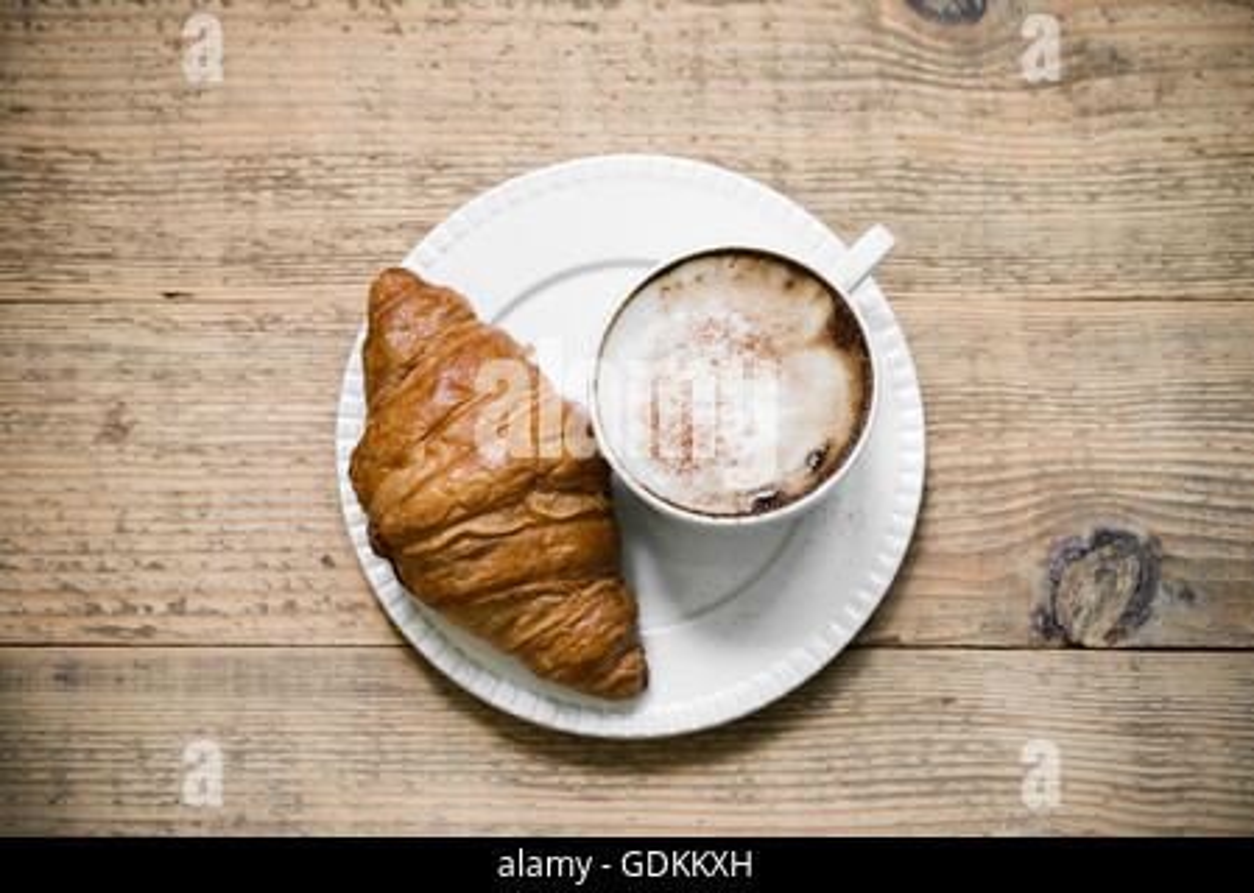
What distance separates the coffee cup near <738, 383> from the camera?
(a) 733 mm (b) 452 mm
b
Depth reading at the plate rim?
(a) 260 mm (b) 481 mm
b
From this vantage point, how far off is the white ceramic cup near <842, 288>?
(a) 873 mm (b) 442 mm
b
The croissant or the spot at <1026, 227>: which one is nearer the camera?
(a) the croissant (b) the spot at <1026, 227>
a
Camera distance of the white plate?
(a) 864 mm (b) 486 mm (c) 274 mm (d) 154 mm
b
